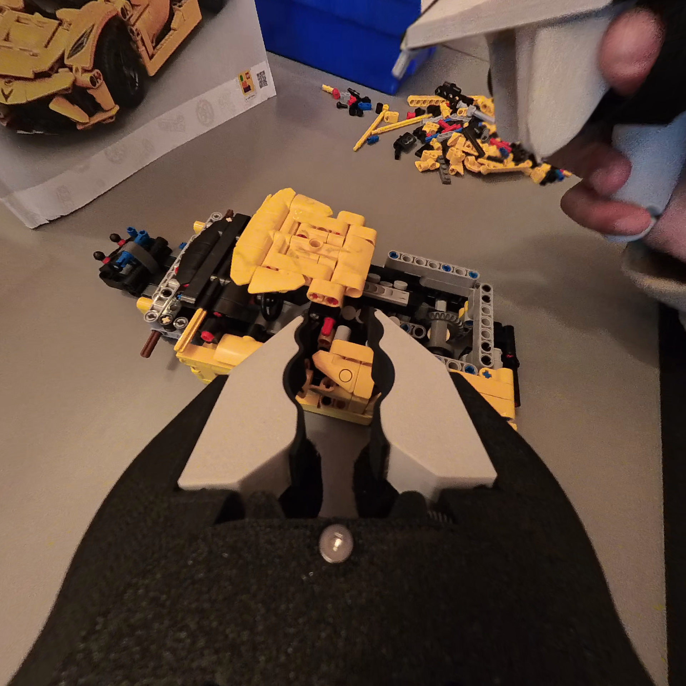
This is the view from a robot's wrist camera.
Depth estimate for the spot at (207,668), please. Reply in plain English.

From the viewpoint of this photo, the spot at (207,668) is 1.5 in away.

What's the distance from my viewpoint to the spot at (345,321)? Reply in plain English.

The distance between the lens and the spot at (345,321) is 5.9 in.

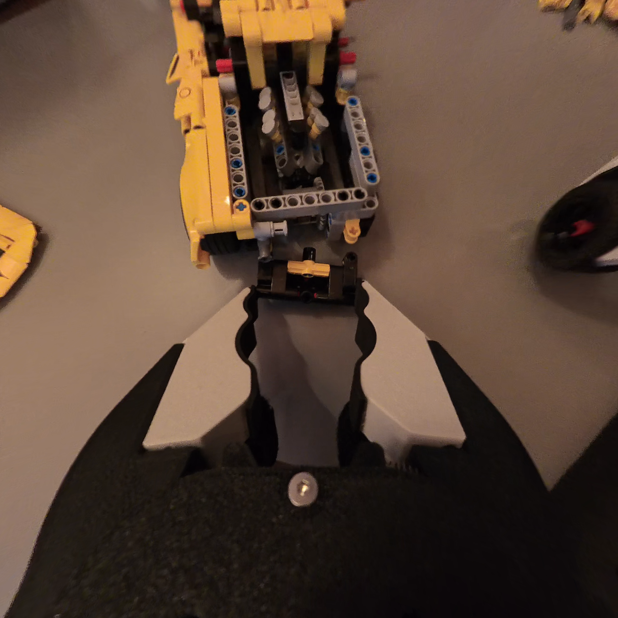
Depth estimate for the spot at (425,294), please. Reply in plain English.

From the viewpoint of this photo, the spot at (425,294) is 6.4 in away.

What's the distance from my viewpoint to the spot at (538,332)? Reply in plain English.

The distance between the lens and the spot at (538,332) is 6.2 in.

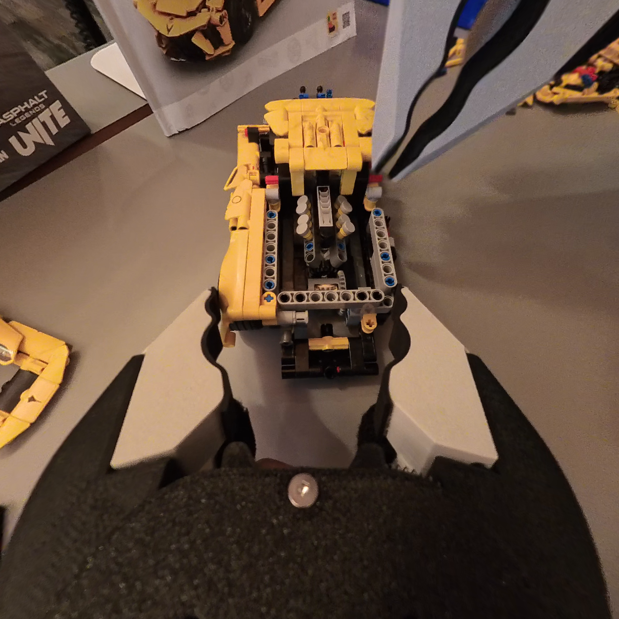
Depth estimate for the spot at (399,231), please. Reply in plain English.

From the viewpoint of this photo, the spot at (399,231) is 8.1 in away.

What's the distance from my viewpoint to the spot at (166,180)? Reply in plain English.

The distance between the lens and the spot at (166,180) is 9.3 in.

